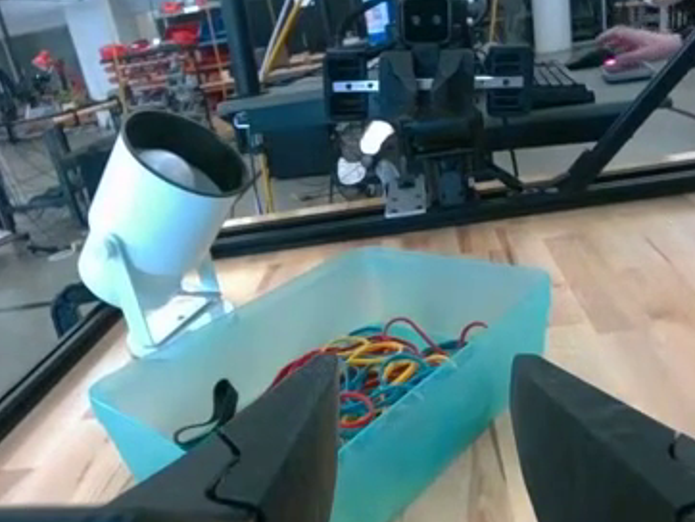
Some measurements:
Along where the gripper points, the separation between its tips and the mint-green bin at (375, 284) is 0.373 m.
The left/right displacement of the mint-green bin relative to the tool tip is 0.008 m to the left.
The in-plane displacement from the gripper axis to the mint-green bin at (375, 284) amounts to 0.008 m to the left and 0.125 m down.
